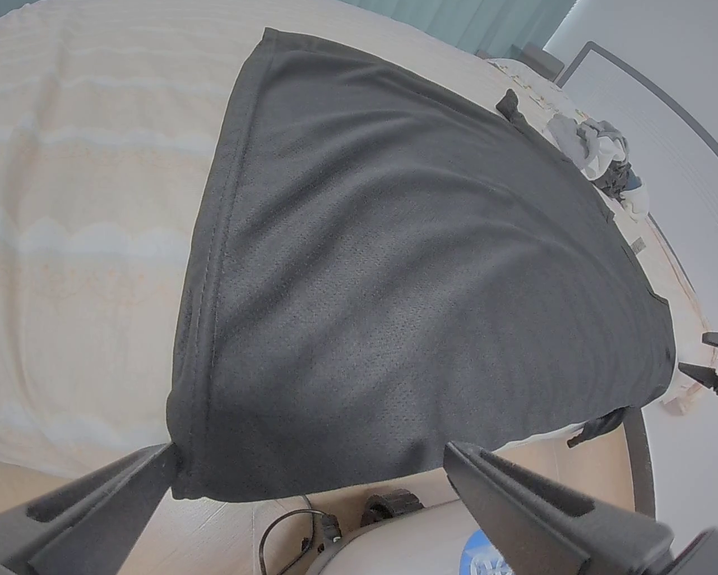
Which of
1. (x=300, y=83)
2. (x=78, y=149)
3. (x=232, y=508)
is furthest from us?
(x=232, y=508)

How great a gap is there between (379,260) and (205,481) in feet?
0.380

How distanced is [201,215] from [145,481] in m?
0.103

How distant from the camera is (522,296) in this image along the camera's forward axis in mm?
181

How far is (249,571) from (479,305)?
396 mm

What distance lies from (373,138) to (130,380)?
0.663ft

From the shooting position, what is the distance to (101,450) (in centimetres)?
6.9

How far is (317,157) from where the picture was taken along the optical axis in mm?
160

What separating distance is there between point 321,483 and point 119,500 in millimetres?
68

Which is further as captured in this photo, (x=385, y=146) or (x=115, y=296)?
(x=385, y=146)

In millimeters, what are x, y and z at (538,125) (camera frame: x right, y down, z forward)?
(469, -410, 650)

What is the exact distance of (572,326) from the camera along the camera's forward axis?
20.2cm

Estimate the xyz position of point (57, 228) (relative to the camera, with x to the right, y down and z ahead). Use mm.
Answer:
(-122, -28, 80)

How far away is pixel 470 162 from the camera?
0.254m

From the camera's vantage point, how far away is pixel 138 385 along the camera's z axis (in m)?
0.075

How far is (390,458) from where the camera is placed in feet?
0.340

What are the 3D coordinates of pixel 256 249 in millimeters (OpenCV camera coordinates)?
(-41, -16, 114)

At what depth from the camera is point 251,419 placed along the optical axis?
8.7cm

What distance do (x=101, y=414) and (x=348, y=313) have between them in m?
0.100

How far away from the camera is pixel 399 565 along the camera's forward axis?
0.207 m

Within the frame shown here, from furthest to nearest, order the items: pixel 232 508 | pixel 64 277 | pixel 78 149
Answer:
pixel 232 508 > pixel 78 149 > pixel 64 277

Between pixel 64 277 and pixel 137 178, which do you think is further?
pixel 137 178

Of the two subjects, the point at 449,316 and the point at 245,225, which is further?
the point at 449,316
